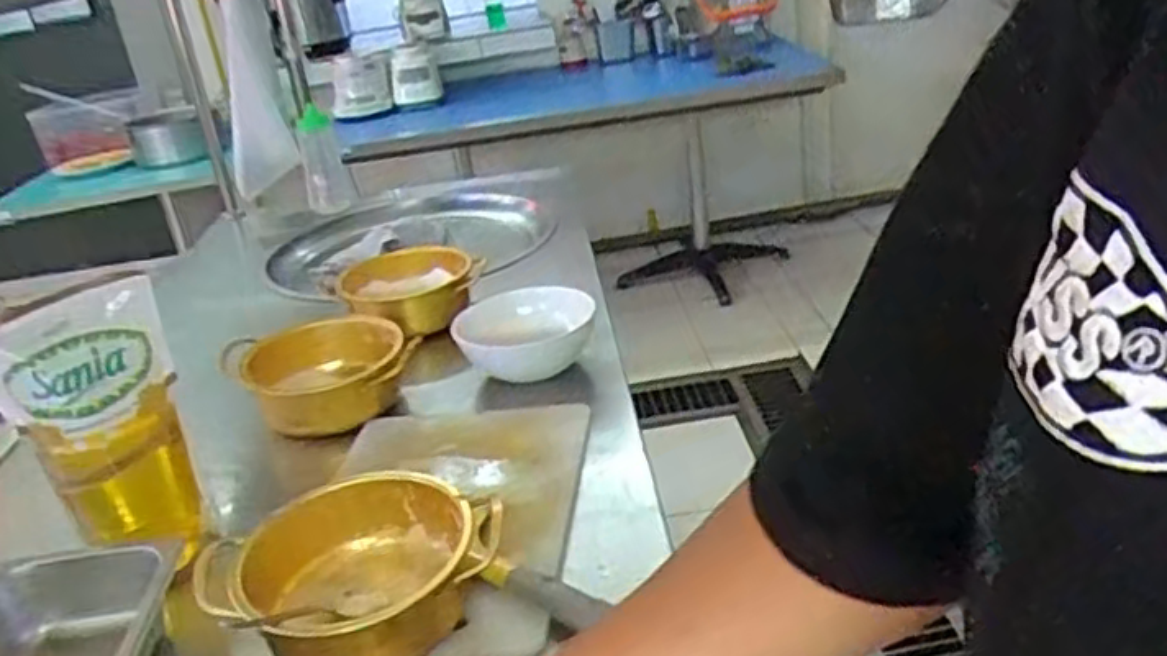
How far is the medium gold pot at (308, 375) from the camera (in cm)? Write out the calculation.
Endpoints: (239, 381), (421, 338)
Actual span ~ 19.8 cm
Apparent span = sqrt((421 - 239)**2 + (381 - 338)**2) = 187 px
Focal length ~ 950 px
Depth = focal length * actual span / apparent span = 950 * 19.8 / 187 = 100.6 cm
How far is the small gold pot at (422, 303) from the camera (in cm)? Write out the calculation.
Endpoints: (336, 281), (476, 281)
Actual span ~ 17.5 cm
Apparent span = 476 - 336 = 140 px
Depth = focal length * actual span / apparent span = 950 * 17.5 / 140 = 118.8 cm
